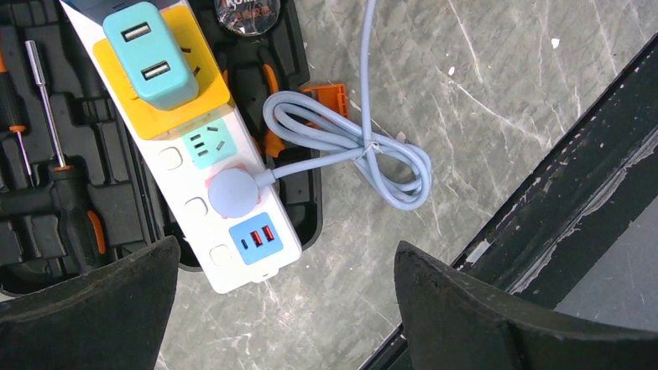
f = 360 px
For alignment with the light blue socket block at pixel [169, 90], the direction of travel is left.
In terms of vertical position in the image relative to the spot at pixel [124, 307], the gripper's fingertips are further up.
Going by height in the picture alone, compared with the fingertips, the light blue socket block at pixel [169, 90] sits higher.
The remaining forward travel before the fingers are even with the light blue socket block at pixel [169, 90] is 2.5 in.
